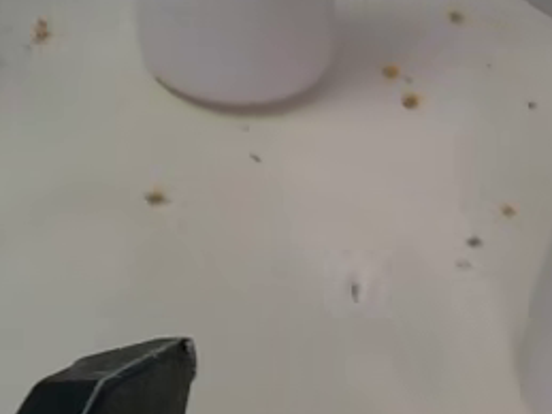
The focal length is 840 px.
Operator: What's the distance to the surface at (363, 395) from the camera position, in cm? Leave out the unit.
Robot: 25.5
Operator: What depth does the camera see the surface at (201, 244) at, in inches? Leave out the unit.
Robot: 11.7
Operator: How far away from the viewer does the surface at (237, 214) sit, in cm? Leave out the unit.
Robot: 30.9
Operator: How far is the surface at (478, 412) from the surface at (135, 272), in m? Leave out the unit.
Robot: 0.122
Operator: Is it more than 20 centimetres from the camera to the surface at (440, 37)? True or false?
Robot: true
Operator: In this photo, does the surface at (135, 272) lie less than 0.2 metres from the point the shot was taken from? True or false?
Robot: false
